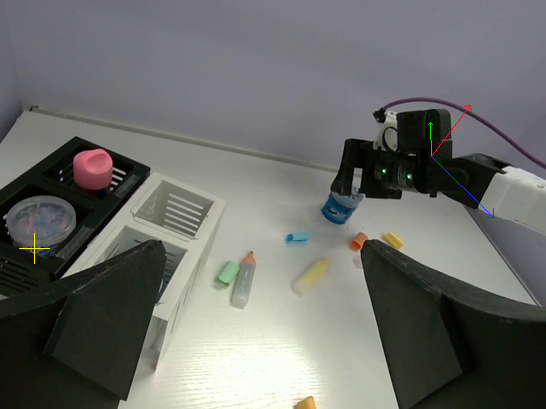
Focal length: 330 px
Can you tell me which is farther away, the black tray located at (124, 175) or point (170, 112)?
point (170, 112)
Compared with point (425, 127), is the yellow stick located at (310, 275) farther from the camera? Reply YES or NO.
YES
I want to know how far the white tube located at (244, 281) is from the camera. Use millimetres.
517 mm
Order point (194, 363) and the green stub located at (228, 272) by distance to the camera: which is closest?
point (194, 363)
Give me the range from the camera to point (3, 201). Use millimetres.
337 mm
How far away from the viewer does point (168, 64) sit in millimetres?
642 mm
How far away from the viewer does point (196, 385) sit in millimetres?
401 mm
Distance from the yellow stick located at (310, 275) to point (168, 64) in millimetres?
482 mm
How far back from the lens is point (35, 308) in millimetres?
73 mm
